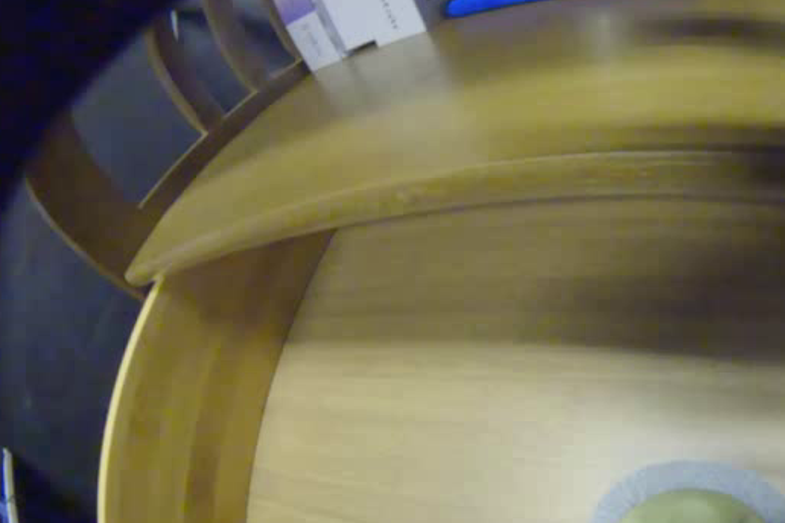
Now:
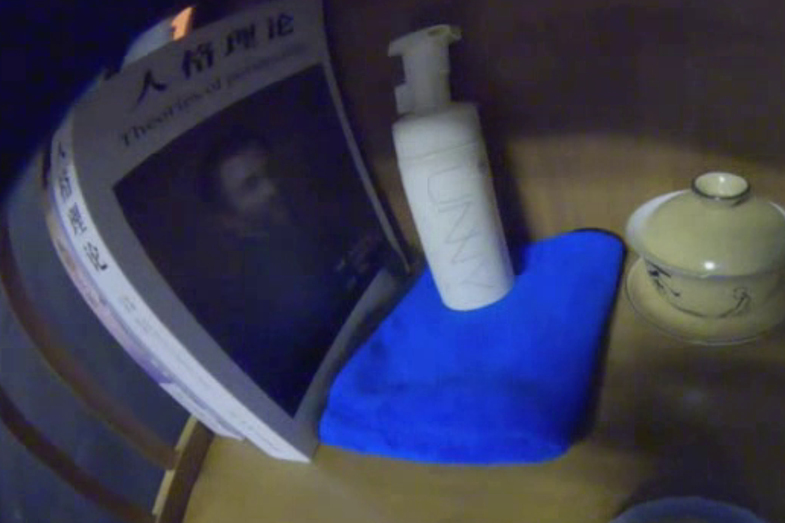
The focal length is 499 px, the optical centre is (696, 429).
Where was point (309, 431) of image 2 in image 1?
[437, 10]
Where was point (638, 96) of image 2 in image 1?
out of view
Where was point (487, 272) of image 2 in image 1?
out of view
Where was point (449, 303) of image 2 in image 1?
out of view
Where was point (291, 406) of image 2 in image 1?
out of view
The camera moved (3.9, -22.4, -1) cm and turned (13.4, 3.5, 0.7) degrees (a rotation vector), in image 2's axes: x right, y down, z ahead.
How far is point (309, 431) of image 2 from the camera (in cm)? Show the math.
In image 1: (437, 10)
Lens distortion: too large to triangulate
Depth by eye ≈ 20.0 cm
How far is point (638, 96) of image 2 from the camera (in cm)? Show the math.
In image 1: out of view, so can't triangulate
Depth by eye ≈ 18.9 cm
